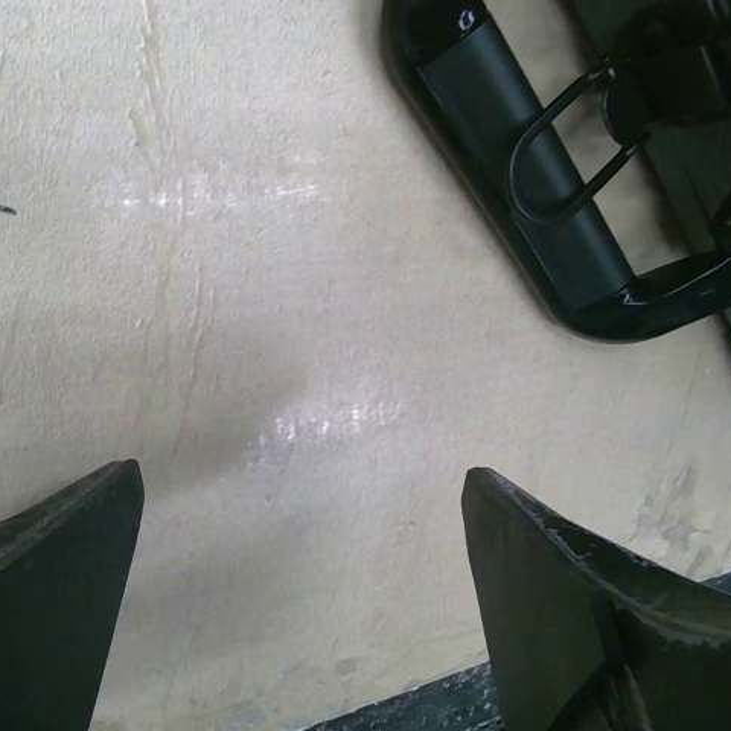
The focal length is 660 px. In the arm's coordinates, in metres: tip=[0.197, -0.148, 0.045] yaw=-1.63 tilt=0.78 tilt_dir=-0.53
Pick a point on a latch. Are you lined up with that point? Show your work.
Latch: pixel (708, 60)
Where the gripper would land if lowered straight down: (250, 435)
Error right in the image: about 0.098 m
Error up in the image: about 0.097 m
Image right, in the arm's axes = (cos(yaw), sin(yaw)) = (cos(-1.63), sin(-1.63)) = (-0.059, -0.998)
Image up, in the arm's axes = (-sin(yaw), cos(yaw)) = (0.998, -0.059)
Move = error right * image right + error up * image up = 0.098 * (-0.059, -0.998) + 0.097 * (0.998, -0.059) = (0.091, -0.104) m
Target = tip + move = (0.197, -0.148) + (0.091, -0.104) = (0.288, -0.252) m
Distance to move = sqrt(0.091^2 + (-0.104)^2) = 0.138 m
Lined up (within 0.02 m)? 0.138 >= 0.02, so no
